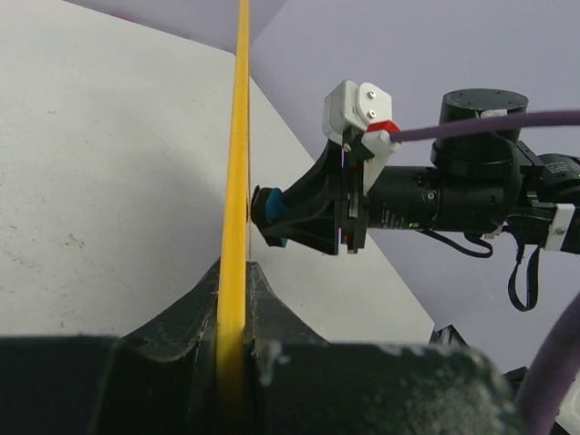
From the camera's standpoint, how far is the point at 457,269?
2.578 feet

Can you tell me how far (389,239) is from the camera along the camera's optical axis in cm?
83.5

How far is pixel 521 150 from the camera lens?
12.97 inches

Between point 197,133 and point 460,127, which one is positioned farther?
point 197,133

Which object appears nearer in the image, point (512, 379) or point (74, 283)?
point (74, 283)

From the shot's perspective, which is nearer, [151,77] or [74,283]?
[74,283]

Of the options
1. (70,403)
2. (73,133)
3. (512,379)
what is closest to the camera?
(70,403)

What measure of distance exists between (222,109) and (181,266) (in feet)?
1.177

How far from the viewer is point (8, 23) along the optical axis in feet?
1.311

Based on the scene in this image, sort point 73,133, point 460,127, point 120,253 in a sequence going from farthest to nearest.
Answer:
1. point 73,133
2. point 120,253
3. point 460,127

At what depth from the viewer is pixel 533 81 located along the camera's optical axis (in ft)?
2.198

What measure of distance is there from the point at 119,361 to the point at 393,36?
0.825m

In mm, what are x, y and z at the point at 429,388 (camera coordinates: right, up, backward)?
(11, -14, -32)

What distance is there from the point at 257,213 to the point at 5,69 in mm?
283

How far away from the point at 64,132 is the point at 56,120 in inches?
0.61

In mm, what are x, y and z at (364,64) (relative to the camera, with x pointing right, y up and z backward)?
(142, 298, -787)

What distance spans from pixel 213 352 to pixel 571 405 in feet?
1.683

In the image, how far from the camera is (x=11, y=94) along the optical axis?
0.346m

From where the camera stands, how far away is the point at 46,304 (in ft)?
0.860

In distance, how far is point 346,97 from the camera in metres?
0.280

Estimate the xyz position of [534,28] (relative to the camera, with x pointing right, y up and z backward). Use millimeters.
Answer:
(383, 297, -658)

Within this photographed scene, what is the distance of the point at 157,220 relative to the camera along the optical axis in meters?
0.393
